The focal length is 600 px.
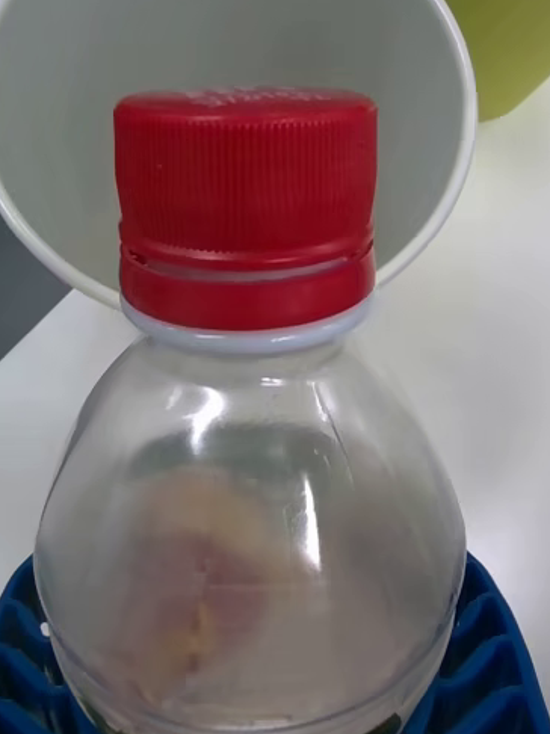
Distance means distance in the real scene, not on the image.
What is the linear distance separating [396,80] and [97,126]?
0.552 feet

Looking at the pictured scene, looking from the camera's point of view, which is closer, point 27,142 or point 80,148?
point 27,142

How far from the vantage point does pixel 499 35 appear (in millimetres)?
390

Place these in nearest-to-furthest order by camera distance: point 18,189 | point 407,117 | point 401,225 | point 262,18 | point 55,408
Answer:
point 18,189 → point 401,225 → point 407,117 → point 262,18 → point 55,408

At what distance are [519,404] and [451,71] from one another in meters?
0.28

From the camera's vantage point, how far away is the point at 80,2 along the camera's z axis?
27.0cm

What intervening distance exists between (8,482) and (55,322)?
12.0 cm

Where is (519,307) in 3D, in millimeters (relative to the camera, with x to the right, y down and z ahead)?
(193, -48, 474)

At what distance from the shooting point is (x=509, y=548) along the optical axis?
43.8 centimetres

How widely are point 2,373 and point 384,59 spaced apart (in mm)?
331

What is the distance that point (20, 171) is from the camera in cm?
24.8

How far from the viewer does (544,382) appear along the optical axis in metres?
0.46

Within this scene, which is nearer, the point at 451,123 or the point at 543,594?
the point at 451,123

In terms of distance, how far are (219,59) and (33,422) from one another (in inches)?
10.88

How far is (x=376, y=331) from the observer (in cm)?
46.2

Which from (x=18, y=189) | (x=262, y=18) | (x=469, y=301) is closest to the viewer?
(x=18, y=189)

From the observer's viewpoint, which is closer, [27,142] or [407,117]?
[27,142]

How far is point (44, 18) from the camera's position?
25.8 centimetres

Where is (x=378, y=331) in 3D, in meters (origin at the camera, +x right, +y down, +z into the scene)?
(0.080, -0.028, 0.462)

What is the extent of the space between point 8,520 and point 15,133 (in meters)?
0.27

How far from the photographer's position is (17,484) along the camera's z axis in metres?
0.42

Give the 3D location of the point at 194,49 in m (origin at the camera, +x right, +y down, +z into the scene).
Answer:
(-0.047, -0.185, 0.334)

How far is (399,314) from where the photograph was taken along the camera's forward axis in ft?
1.53
